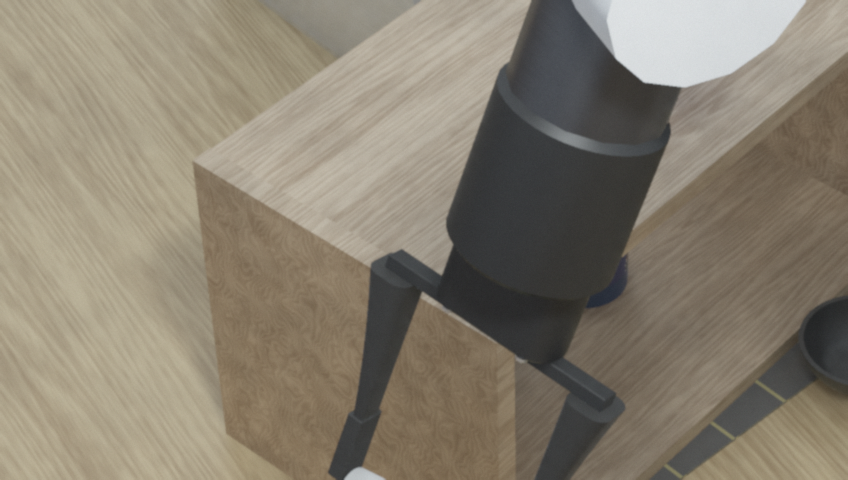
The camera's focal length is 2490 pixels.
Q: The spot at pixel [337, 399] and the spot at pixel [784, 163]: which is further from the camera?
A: the spot at pixel [784, 163]
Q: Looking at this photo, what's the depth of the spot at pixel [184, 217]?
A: 166 cm
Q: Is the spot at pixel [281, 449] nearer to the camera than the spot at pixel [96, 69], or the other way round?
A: the spot at pixel [281, 449]
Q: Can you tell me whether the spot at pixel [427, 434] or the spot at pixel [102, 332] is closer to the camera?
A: the spot at pixel [427, 434]
